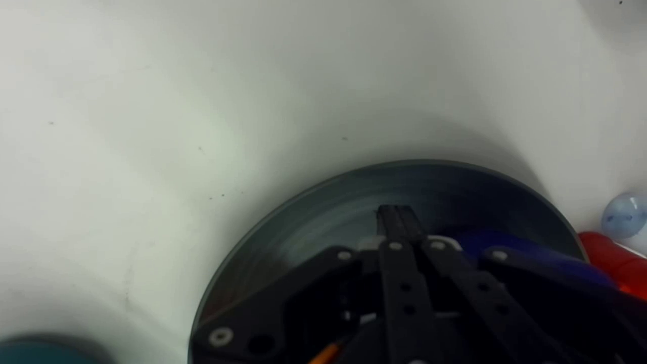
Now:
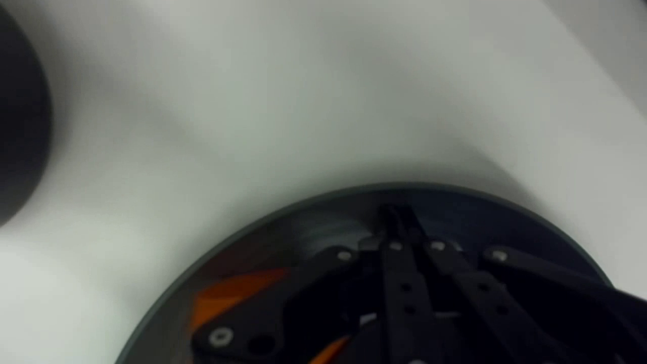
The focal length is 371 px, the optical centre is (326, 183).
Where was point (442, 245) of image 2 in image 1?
on the gripper
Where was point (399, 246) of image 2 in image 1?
on the gripper
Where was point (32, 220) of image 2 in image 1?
out of view
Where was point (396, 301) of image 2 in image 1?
on the gripper
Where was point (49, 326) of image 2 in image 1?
out of view
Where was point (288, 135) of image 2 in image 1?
out of view
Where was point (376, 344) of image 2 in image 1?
on the gripper
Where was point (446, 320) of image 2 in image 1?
on the gripper
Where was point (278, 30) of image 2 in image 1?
out of view
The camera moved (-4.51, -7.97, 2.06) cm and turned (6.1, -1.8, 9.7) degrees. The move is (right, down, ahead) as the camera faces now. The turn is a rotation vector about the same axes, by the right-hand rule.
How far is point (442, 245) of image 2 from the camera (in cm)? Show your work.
In image 1: it moves with the camera, so can't triangulate
Depth by eye ≈ 12.8 cm
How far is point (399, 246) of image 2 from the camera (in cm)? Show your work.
In image 1: it moves with the camera, so can't triangulate
Depth by eye ≈ 12.7 cm
